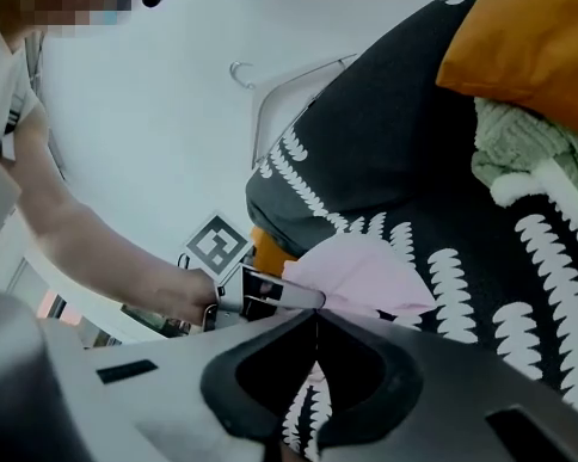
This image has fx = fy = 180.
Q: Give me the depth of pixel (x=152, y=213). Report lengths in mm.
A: 1236 millimeters
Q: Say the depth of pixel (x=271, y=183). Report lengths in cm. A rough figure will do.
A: 53 centimeters
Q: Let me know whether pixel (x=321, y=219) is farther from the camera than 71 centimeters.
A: no
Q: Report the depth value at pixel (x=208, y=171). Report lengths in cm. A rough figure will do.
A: 69 centimeters
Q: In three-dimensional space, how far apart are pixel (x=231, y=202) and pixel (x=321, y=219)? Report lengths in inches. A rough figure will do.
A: 18 inches
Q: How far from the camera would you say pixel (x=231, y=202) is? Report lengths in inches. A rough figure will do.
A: 31 inches
